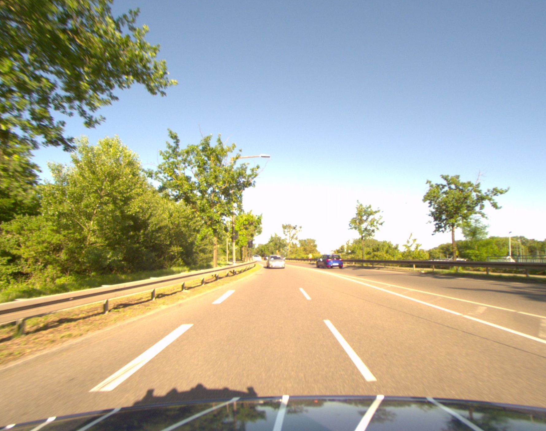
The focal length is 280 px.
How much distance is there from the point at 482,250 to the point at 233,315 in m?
19.8

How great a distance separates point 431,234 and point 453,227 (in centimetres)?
233

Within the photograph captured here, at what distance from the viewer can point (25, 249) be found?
46.9 feet

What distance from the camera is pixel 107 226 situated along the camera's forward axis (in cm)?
1528

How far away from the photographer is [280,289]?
40.9ft

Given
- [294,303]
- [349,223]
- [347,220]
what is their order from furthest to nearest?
[349,223] → [347,220] → [294,303]

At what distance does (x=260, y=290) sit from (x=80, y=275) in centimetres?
1112

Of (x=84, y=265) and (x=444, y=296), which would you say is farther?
(x=84, y=265)

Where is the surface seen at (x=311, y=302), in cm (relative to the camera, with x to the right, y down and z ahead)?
(131, 288, 892)

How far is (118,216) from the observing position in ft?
56.4

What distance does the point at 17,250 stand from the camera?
43.8ft

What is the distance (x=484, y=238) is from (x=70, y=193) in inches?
1061

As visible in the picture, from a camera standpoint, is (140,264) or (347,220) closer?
(140,264)

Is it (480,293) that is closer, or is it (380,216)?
(480,293)

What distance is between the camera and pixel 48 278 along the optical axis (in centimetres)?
1440

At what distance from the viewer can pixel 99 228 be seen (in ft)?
48.6

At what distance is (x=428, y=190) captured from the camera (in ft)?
60.6

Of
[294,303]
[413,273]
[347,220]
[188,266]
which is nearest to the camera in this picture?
[294,303]

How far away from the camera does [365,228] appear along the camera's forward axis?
28960 mm

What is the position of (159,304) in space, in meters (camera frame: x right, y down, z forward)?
(-3.53, 2.82, 8.64)

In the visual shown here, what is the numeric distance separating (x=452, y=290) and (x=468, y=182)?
9541 millimetres

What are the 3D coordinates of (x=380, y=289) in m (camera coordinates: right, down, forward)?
(4.57, 3.11, 11.26)

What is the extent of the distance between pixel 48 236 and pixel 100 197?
3.54 meters
